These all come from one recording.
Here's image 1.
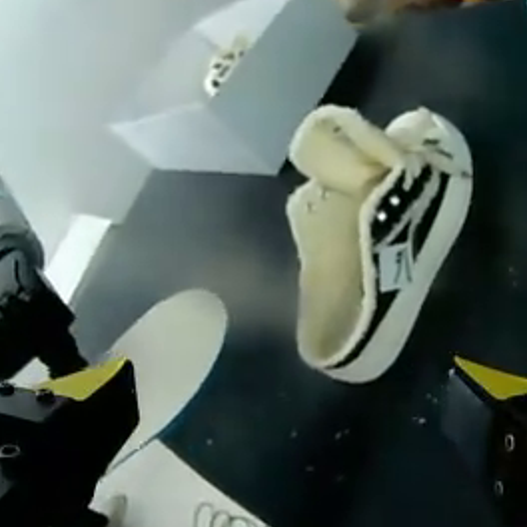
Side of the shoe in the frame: right.
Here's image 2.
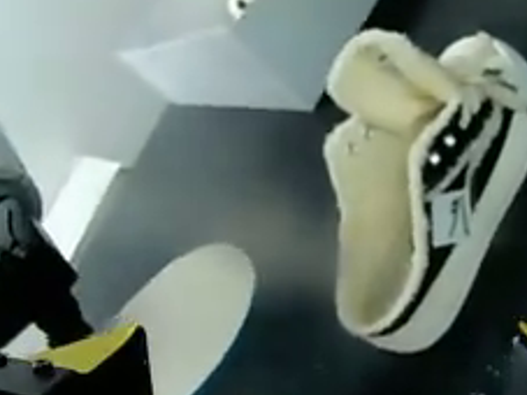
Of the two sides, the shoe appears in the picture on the right.
